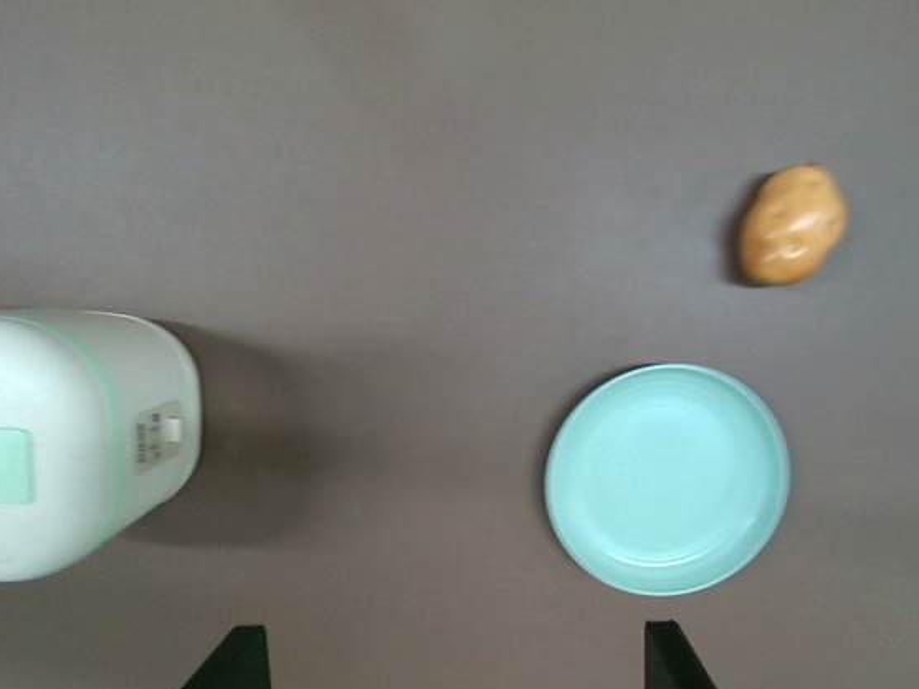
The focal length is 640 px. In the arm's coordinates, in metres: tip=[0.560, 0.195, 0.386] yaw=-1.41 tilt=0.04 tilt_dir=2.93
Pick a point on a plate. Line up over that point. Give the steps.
Plate: pixel (666, 486)
Where the gripper would land: (500, 385)
Gap right in the picture ≈ 0.140 m
Gap up in the picture ≈ -0.088 m
Picture right, in the arm's axes = (cos(yaw), sin(yaw)) = (cos(-1.41), sin(-1.41)) = (0.160, -0.987)
Picture up, in the arm's axes = (-sin(yaw), cos(yaw)) = (0.987, 0.160)
Move = gap right × picture right + gap up × picture up = 0.140 × (0.160, -0.987) + (-0.088) × (0.987, 0.160) = (-0.064, -0.152) m
Goal = tip + move = (0.560, 0.195) + (-0.064, -0.152) = (0.496, 0.043) m
Length of the move = √((-0.064)² + (-0.152)²) = 0.165 m
Lined up already (within 0.02 m)? 0.165 ≥ 0.02, so no
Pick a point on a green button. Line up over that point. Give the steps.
Green button: pixel (5, 446)
Where the gripper would land: (500, 385)
Gap right in the picture ≈ -0.275 m
Gap up in the picture ≈ -0.003 m
Picture right, in the arm's axes = (cos(yaw), sin(yaw)) = (cos(-1.41), sin(-1.41)) = (0.160, -0.987)
Picture up, in the arm's axes = (-sin(yaw), cos(yaw)) = (0.987, 0.160)
Move = gap right × picture right + gap up × picture up = -0.275 × (0.160, -0.987) + (-0.003) × (0.987, 0.160) = (-0.047, 0.271) m
Goal = tip + move = (0.560, 0.195) + (-0.047, 0.271) = (0.513, 0.466) m
Length of the move = √((-0.047)² + 0.271²) = 0.275 m
Lined up already (within 0.02 m)? 0.275 ≥ 0.02, so no
